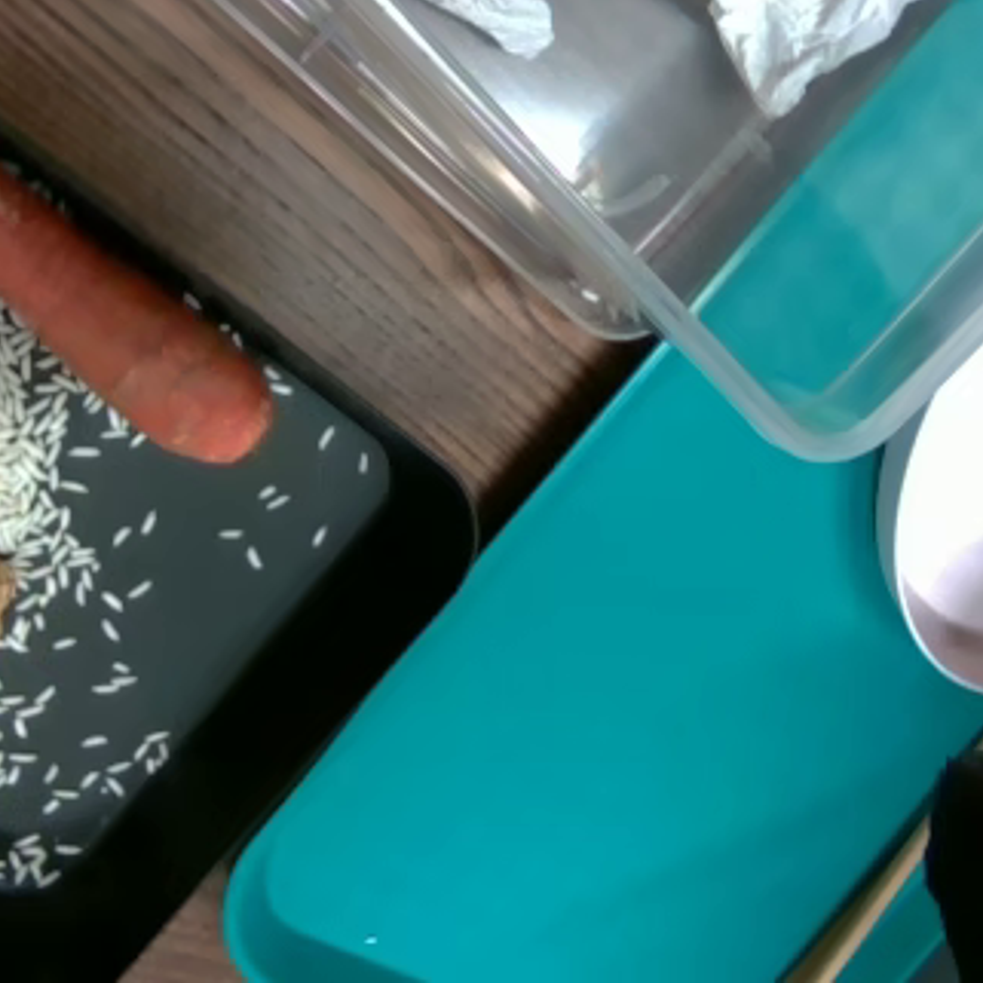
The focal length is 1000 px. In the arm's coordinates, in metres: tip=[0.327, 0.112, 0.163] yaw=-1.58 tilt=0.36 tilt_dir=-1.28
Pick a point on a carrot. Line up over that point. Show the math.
Carrot: pixel (139, 350)
Spot straight below the gripper: (239, 378)
Error right in the picture: about -0.021 m
Error up in the picture: about 0.008 m
Picture right, in the arm's axes = (cos(yaw), sin(yaw)) = (cos(-1.58), sin(-1.58)) = (-0.009, -1.000)
Picture up, in the arm's axes = (-sin(yaw), cos(yaw)) = (1.000, -0.009)
Move = error right * picture right + error up * picture up = -0.021 * (-0.009, -1.000) + 0.008 * (1.000, -0.009) = (0.008, 0.021) m
Goal = tip + move = (0.327, 0.112) + (0.008, 0.021) = (0.335, 0.133) m
Length of the move = sqrt(0.008^2 + 0.021^2) = 0.022 m
Lined up before moving (within 0.02 m)? 0.022 >= 0.02, so no
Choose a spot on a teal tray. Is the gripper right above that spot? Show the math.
Teal tray: pixel (610, 797)
Spot straight below the gripper: (239, 378)
Error right in the picture: about 0.119 m
Error up in the picture: about -0.169 m
Picture right, in the arm's axes = (cos(yaw), sin(yaw)) = (cos(-1.58), sin(-1.58)) = (-0.009, -1.000)
Picture up, in the arm's axes = (-sin(yaw), cos(yaw)) = (1.000, -0.009)
Move = error right * picture right + error up * picture up = 0.119 * (-0.009, -1.000) + (-0.169) * (1.000, -0.009) = (-0.170, -0.117) m
Goal = tip + move = (0.327, 0.112) + (-0.170, -0.117) = (0.157, -0.005) m
Length of the move = sqrt((-0.170)^2 + (-0.117)^2) = 0.206 m
Lined up (within 0.02 m)? 0.206 >= 0.02, so no
